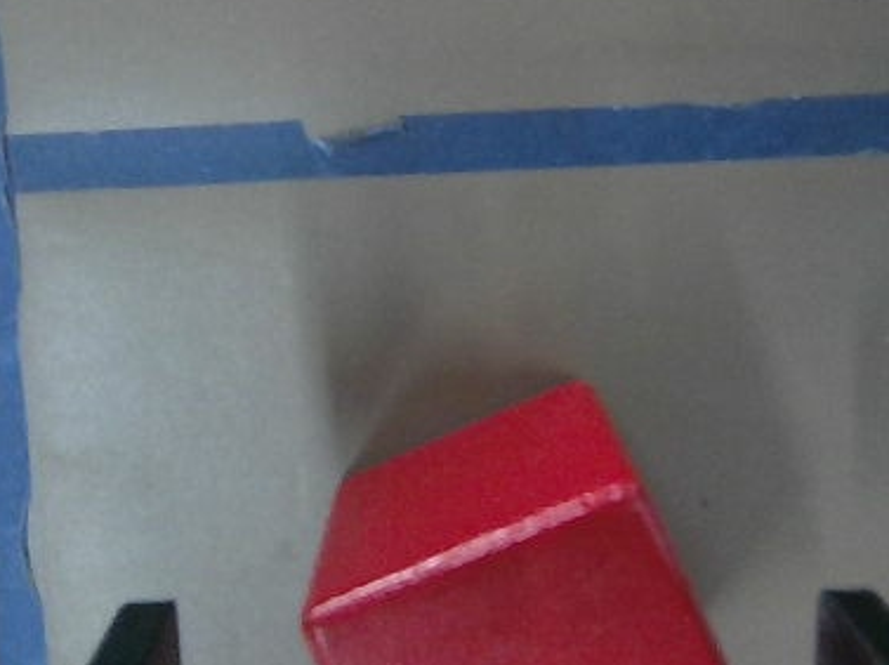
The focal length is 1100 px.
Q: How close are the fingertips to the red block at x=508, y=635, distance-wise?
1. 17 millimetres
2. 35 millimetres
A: 1
